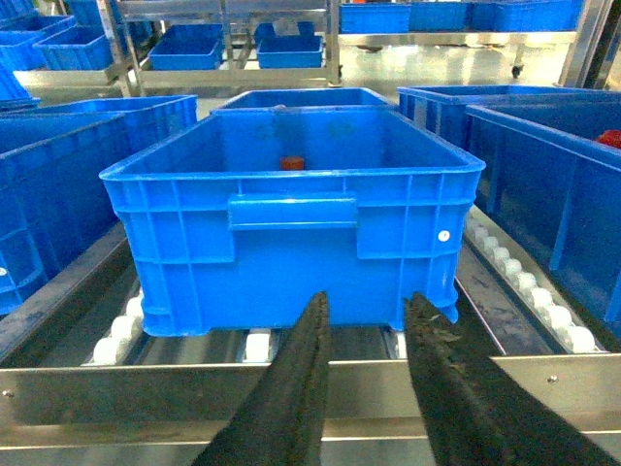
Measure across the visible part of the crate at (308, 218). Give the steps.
Actual span ≈ 28.7 cm
Edges: (125, 224), (464, 214)
Span in the image = √((464 − 125)² + (224 − 214)²) = 339 px
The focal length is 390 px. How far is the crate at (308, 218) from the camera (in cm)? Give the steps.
Distance = focal length × actual span / span in the image = 390 × 28.7 / 339 = 33.0 cm
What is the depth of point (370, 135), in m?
0.708
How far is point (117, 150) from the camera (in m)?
0.686
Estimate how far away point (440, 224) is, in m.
0.327
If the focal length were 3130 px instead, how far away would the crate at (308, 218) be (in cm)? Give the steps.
Distance = focal length × actual span / span in the image = 3130 × 28.7 / 339 = 265.0 cm
